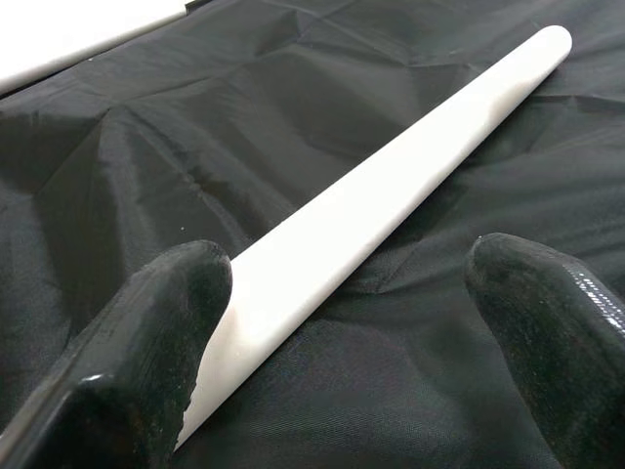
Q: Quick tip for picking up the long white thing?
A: Grip across its narrow width, gently
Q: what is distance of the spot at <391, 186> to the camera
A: 16.8cm
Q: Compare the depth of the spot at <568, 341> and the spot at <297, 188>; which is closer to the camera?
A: the spot at <568, 341>
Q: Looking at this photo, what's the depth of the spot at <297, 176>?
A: 20.3cm
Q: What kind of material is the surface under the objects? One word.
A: Fabric
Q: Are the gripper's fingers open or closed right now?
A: Open, not gripping anything
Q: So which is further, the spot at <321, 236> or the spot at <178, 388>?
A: the spot at <321, 236>
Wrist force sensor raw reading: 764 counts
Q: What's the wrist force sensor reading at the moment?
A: 764 counts
